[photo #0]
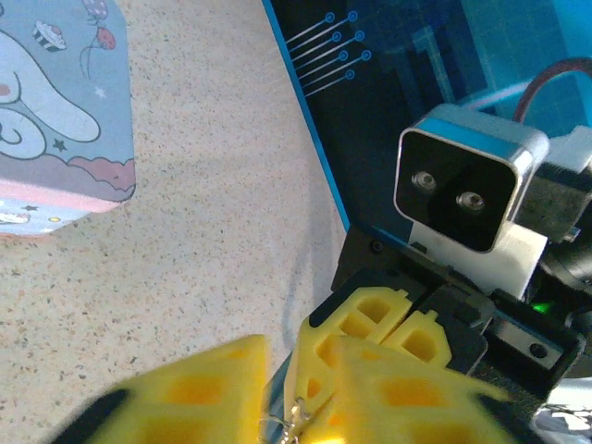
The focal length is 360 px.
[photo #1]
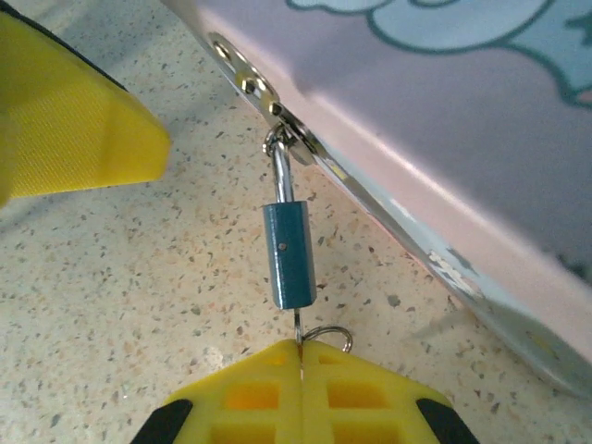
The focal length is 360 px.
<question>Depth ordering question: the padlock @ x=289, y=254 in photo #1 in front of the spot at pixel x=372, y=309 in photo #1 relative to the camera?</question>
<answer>Yep</answer>
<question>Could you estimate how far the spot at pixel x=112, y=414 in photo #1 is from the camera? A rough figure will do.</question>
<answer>Roughly 130 mm</answer>
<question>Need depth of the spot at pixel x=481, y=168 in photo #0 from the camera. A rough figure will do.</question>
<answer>Roughly 114 mm</answer>
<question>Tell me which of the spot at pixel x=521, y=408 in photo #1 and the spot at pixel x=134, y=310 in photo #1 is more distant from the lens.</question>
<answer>The spot at pixel x=134, y=310 in photo #1</answer>
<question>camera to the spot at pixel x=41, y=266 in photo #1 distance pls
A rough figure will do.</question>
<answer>Roughly 178 mm</answer>
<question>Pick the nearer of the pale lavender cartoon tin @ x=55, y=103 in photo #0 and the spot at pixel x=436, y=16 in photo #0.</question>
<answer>The pale lavender cartoon tin @ x=55, y=103 in photo #0</answer>
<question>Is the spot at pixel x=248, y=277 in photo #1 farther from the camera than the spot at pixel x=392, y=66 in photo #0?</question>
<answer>Nope</answer>
